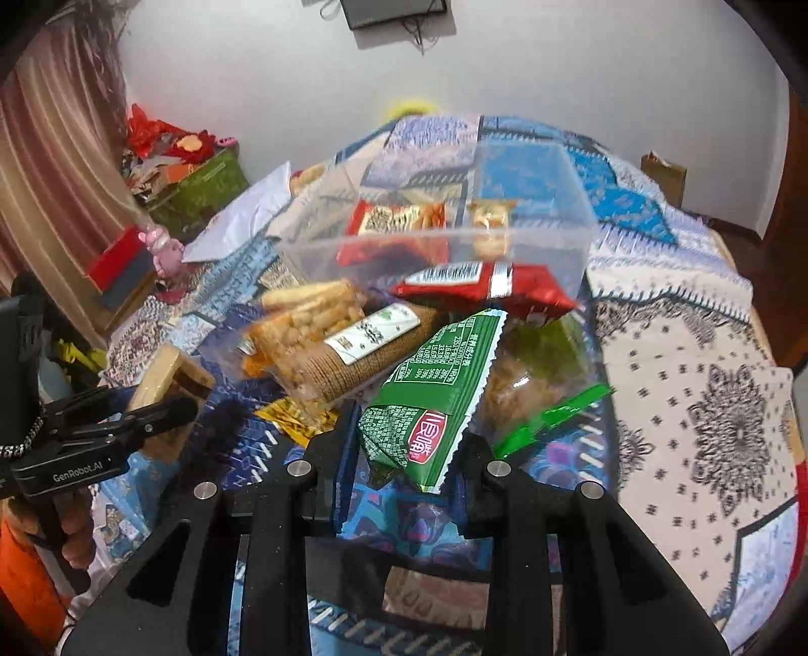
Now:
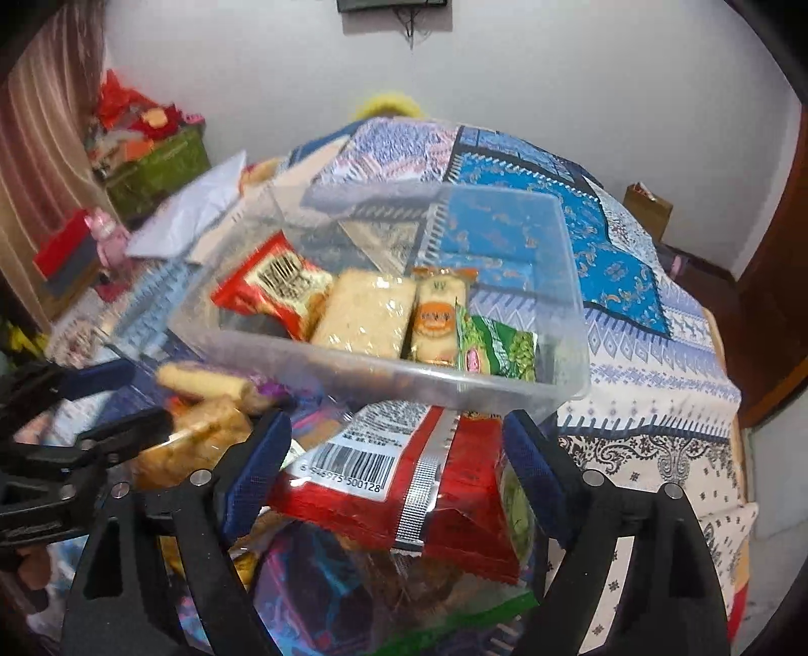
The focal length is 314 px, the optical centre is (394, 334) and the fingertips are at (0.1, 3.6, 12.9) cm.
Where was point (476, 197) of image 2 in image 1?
[504, 161]
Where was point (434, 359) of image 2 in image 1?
[491, 252]
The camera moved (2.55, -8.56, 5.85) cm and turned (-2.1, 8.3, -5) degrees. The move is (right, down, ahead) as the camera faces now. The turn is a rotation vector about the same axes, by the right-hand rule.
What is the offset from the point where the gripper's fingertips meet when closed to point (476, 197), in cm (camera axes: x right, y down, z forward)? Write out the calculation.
Match in image 1: (504, 161)
Lens distortion: too large to triangulate
Depth by eye ≈ 21.9 cm
Right of the camera ≈ 6.3 cm
Down from the camera ≈ -10.6 cm
From the fingertips = (right, down, depth) - fingertips = (6.3, -10.6, 21.9) - (0.1, 3.6, 12.9) = (6.2, -14.2, 9.0) cm
Would the fingertips close on that exact spot? no
